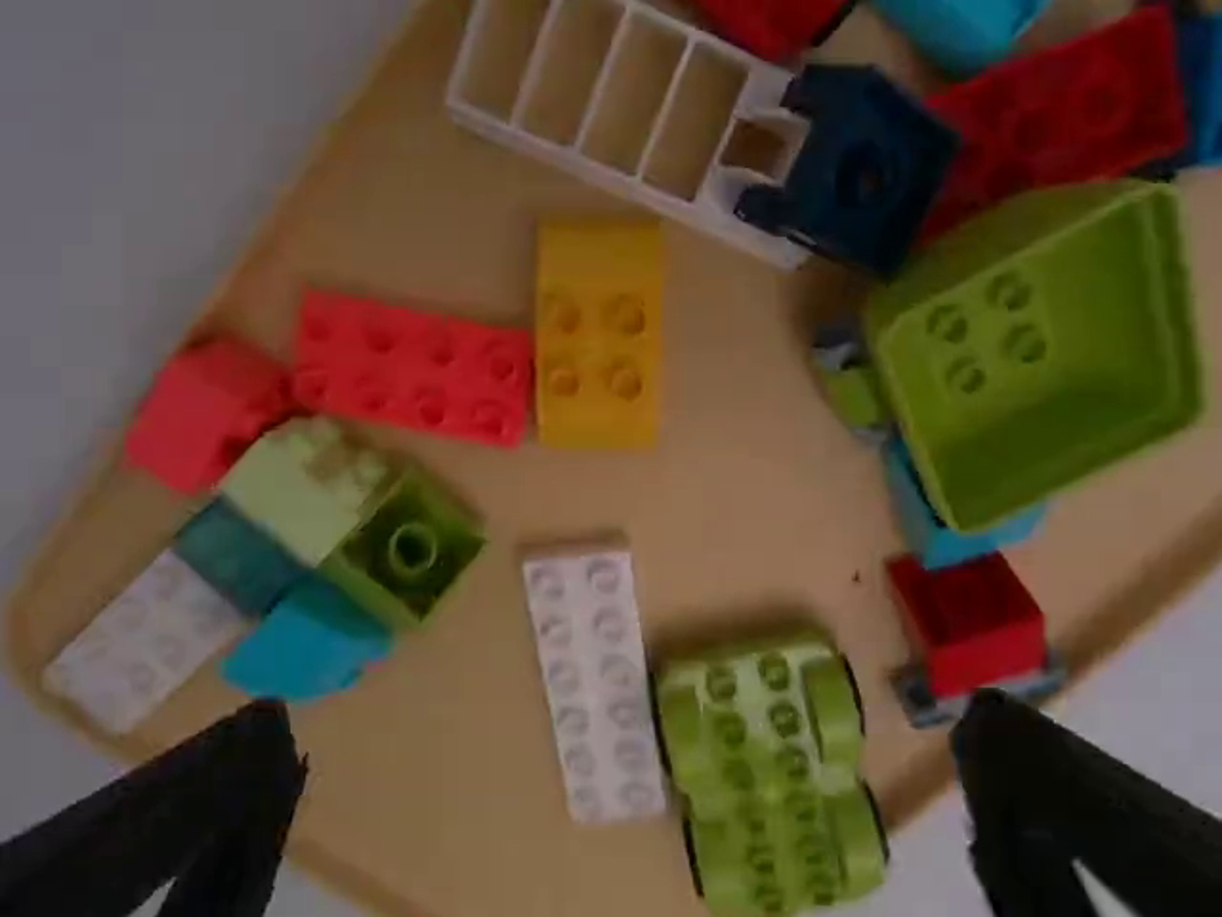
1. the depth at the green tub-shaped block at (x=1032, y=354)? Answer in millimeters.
About 176 mm
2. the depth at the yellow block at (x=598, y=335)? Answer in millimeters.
About 190 mm
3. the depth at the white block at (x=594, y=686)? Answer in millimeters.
About 236 mm
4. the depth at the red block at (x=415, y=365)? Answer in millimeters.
About 200 mm
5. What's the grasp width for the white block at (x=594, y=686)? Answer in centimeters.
About 3.2 cm
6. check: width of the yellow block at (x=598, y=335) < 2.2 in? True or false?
True
